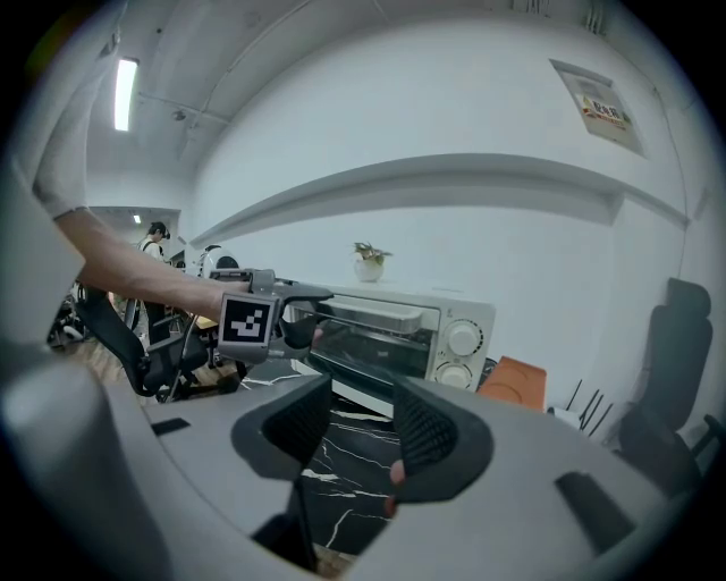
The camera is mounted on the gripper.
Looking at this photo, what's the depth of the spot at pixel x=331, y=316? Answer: Estimated at 263 millimeters.
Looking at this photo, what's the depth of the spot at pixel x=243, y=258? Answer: Estimated at 1460 millimeters.
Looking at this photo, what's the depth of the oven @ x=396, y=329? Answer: Estimated at 210 millimeters.
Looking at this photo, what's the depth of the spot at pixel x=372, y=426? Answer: Estimated at 288 millimeters.
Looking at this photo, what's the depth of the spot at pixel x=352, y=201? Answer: Estimated at 872 millimeters.
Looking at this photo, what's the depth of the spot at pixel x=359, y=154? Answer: Estimated at 658 millimeters.
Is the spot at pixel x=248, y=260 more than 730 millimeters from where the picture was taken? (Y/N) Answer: Y
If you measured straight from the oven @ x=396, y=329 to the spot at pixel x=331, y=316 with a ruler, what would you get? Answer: That's roughly 106 millimeters.
